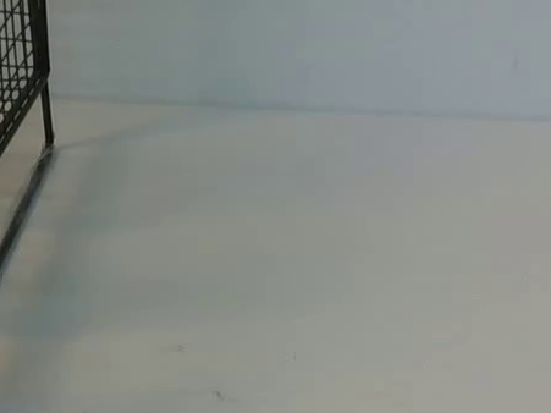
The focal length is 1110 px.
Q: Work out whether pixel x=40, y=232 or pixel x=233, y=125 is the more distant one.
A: Pixel x=233, y=125
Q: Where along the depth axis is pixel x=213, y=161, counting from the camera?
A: 535 millimetres
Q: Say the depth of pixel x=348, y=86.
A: 580 millimetres
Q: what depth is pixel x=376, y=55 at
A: 570 millimetres
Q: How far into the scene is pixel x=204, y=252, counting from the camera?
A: 462 millimetres
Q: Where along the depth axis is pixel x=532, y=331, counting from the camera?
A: 418 millimetres
